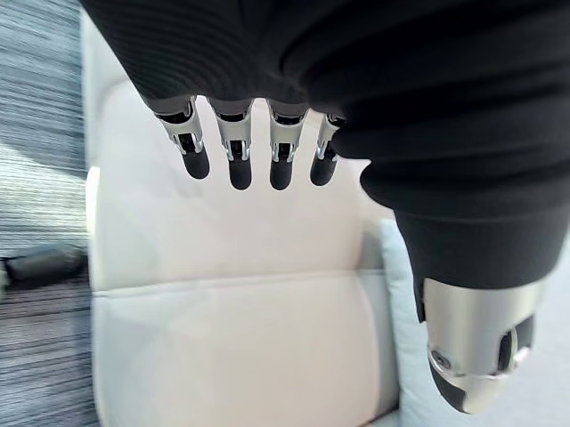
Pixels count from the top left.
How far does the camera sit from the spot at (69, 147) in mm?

161 millimeters

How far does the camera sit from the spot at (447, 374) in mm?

72 millimeters

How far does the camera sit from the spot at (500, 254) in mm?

52 millimeters

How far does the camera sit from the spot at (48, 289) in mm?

146 millimeters

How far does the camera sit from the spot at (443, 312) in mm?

66 millimeters

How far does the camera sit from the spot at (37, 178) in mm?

153 millimeters

